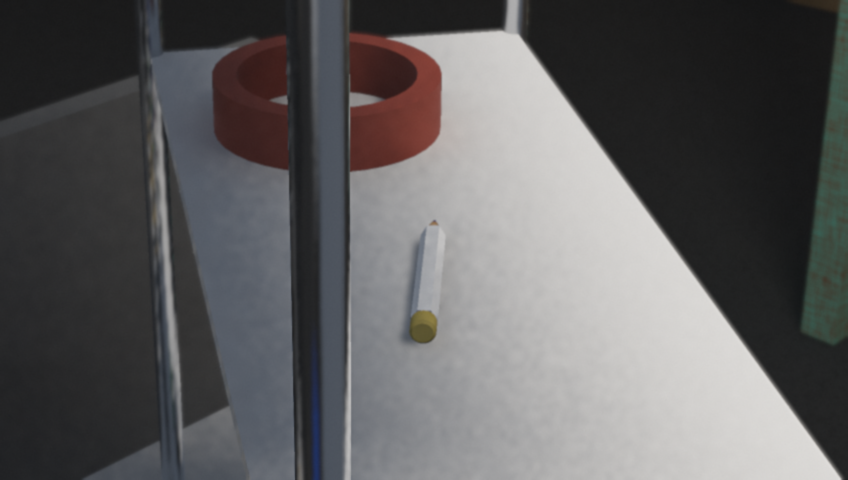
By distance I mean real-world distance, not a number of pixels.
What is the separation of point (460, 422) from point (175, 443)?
0.398 meters

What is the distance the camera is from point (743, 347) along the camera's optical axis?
0.639m

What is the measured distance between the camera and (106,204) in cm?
115.4

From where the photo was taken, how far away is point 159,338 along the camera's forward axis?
3.075 feet

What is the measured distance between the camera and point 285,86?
2.721 ft

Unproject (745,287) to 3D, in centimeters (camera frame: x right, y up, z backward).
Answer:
(49.4, -7.3, -290.4)

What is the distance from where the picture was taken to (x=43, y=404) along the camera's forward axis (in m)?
1.169

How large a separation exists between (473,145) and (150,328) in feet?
1.582

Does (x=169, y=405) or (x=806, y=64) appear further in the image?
(x=806, y=64)

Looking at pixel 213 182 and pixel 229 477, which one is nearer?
pixel 213 182

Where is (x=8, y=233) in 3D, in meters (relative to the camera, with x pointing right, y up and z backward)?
(-0.243, 0.004, -1.104)

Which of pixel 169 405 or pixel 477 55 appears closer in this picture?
pixel 477 55

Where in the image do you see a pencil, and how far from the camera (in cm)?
(427,284), 65.8 cm

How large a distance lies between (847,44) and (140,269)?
5.202 ft

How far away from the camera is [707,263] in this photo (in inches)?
117.09

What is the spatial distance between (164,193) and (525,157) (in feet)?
0.684

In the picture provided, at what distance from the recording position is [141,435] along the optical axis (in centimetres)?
124.2

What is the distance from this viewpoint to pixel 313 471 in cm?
39.5
